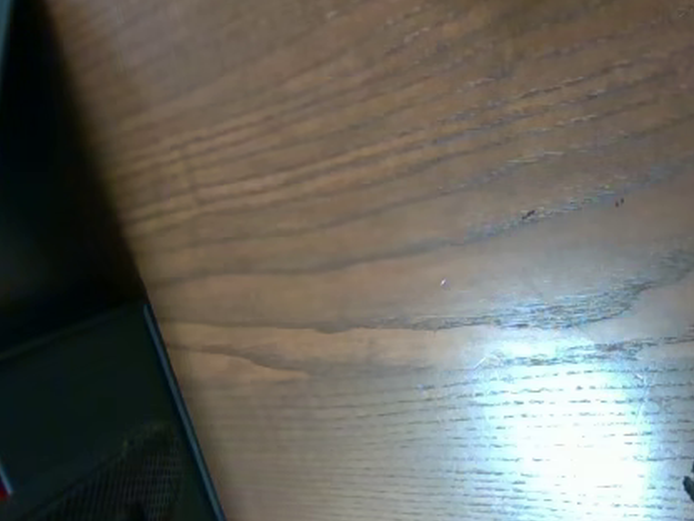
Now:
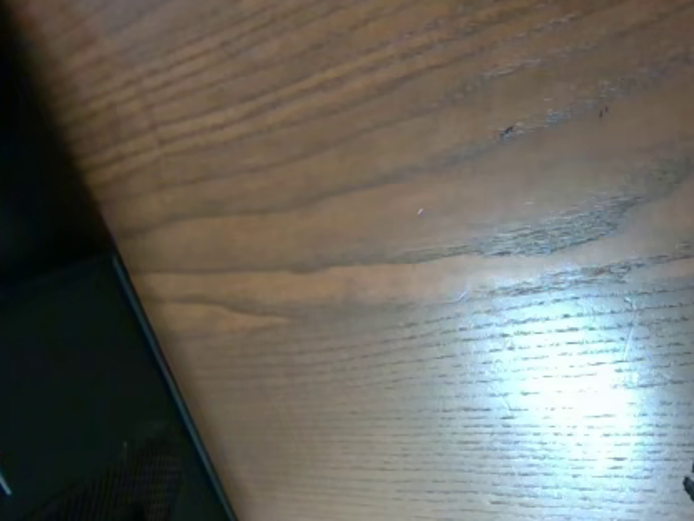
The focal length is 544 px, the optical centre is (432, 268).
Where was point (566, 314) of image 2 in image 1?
[579, 387]
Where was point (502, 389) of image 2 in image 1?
[515, 455]
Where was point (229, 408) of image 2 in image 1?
[244, 457]
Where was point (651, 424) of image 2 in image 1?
[659, 497]
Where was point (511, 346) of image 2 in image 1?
[524, 414]
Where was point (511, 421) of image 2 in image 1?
[522, 486]
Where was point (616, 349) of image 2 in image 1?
[626, 423]
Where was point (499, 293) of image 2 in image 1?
[515, 362]
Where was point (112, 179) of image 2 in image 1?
[149, 233]
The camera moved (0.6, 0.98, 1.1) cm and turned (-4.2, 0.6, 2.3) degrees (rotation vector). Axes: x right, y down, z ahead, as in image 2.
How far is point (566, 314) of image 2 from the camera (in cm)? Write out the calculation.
Same point in image 1: (579, 387)
Lens distortion: small
Corrected for the turn = (579, 387) rotated by (4.2, -0.6, -2.3) degrees = (575, 340)
Disparity in y = 340 - 314 = 26 px
Pixels from centre = 340 - 268 = 72 px
Depth = (focal length * move down - pixels from centre * move ahead) / disparity = (544 * 0.98 - 72 * 1.1) / 26 = (533.12 - 79.2) / 26 = 453.92 / 26 = 17.5 cm
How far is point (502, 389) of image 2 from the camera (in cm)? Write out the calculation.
Same point in image 1: (515, 455)
Lens distortion: small
Corrected for the turn = (515, 455) rotated by (4.2, -0.6, -2.3) degrees = (514, 408)
Disparity in y = 408 - 389 = 19 px
Pixels from centre = 408 - 268 = 140 px
Depth = (focal length * move down - pixels from centre * move ahead) / disparity = (544 * 0.98 - 140 * 1.1) / 19 = (533.12 - 154) / 19 = 379.12 / 19 = 20.0 cm
